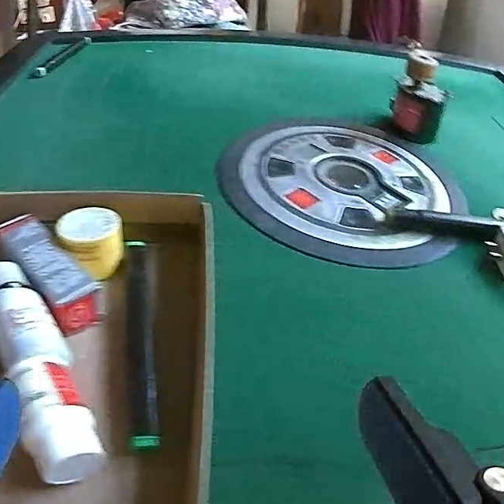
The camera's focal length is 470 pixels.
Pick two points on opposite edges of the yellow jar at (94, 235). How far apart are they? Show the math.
True span ≈ 4.8 cm
Edges: (70, 211), (121, 262)
Span in the image = √((121 − 70)² + (262 − 211)²) = 72 px
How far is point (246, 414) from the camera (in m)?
0.235
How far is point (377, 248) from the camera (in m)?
0.329
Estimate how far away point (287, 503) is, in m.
0.196
